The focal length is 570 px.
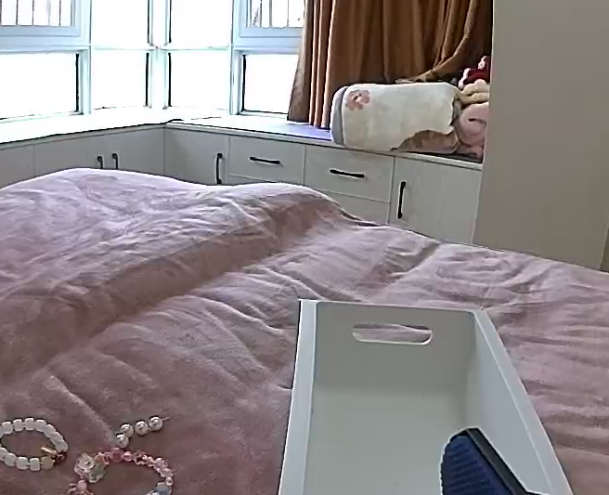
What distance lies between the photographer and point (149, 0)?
3008 millimetres

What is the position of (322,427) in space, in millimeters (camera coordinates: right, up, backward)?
(20, -165, -509)

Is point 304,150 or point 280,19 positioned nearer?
point 304,150

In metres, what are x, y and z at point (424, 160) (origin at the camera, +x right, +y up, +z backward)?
(0.411, 0.294, -1.895)

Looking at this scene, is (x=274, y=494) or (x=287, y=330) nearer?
(x=274, y=494)

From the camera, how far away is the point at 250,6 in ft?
9.33

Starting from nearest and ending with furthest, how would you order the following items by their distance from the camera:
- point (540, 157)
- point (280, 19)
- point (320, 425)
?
point (320, 425)
point (540, 157)
point (280, 19)

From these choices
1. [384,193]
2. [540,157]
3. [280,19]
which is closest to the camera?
[540,157]

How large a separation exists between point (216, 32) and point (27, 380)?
9.184ft

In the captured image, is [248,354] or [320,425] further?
[248,354]

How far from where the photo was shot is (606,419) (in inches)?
20.27

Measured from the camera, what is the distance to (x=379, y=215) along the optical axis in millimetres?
2030

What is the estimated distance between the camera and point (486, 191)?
1516 mm

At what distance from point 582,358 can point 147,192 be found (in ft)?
3.07

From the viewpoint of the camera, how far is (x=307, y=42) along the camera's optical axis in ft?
8.24

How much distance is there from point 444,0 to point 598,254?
1293 millimetres

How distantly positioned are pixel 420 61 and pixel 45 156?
5.140 ft

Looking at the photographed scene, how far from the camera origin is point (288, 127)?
2.40 metres

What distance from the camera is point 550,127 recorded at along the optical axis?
138.7 centimetres

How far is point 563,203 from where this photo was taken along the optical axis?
1.42 metres

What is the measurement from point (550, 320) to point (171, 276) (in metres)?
0.52

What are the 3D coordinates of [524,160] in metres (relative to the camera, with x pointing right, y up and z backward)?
(0.597, 0.234, -1.445)

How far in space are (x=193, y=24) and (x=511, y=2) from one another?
212.3 cm
